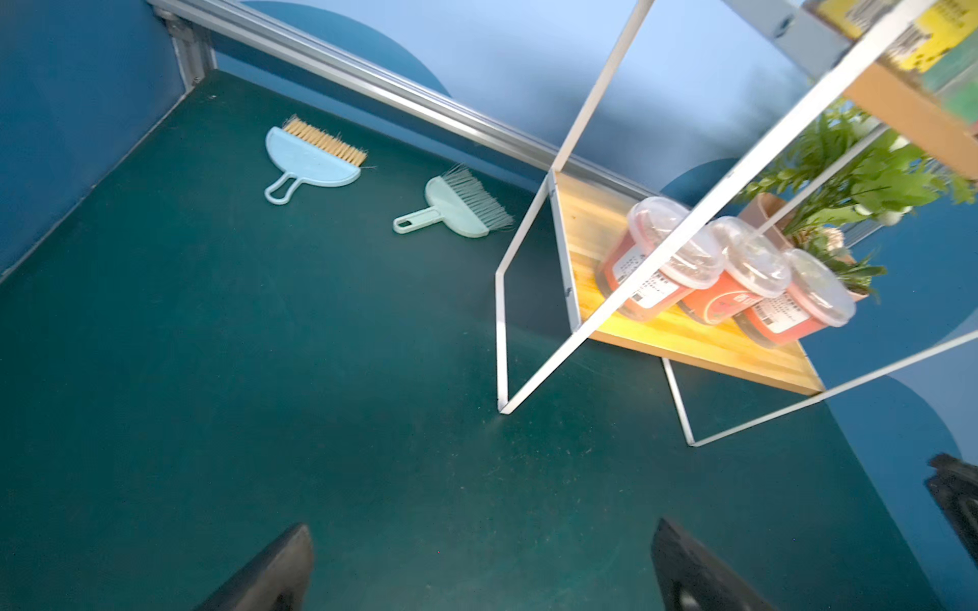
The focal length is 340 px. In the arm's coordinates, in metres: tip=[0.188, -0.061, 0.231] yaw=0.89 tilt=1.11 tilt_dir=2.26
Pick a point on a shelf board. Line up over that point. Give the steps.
Shelf board: pixel (589, 209)
Spot straight below the gripper: (379, 561)
Error right in the picture ≈ 0.139 m
Error up in the picture ≈ 0.271 m
Picture right, in the arm's axes = (cos(yaw), sin(yaw)) = (cos(0.89), sin(0.89)) = (0.629, 0.777)
Picture up, in the arm's axes = (-sin(yaw), cos(yaw)) = (-0.777, 0.629)
Move = error right × picture right + error up × picture up = 0.139 × (0.629, 0.777) + 0.271 × (-0.777, 0.629) = (-0.123, 0.278) m
New position = tip + move = (0.188, -0.061) + (-0.123, 0.278) = (0.065, 0.217) m
Distance to move = √((-0.123)² + 0.278²) = 0.304 m
Lined up before the move (within 0.02 m)? 0.304 ≥ 0.02, so no
